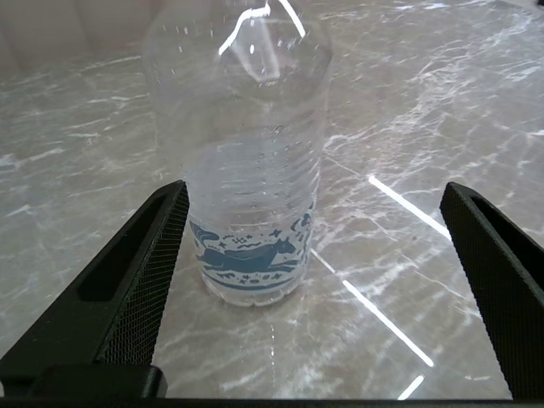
Prompt: what is distance of pixel [300, 326] to the camera
(Unit: centimeters) A rough figure will do.
Response: 23 cm.

Prompt: Which is at less depth: pixel [528, 363] or pixel [319, 377]?
Response: Pixel [528, 363].

Prompt: Estimate the camera's range to pixel [75, 156]. (Unit: centimeters) A rough figure will do.
Response: 35 cm.

Prompt: At what distance from the camera does pixel [434, 358] appear? (Unit: centimeters) A rough figure will do.
Response: 21 cm.

Prompt: Report the depth value at pixel [403, 81]. (Unit: centimeters) A rough figure will do.
Response: 45 cm.

Prompt: Along the viewing direction, how far away is pixel [71, 326]? (Unit: centimeters) A rough figure will do.
Response: 7 cm.

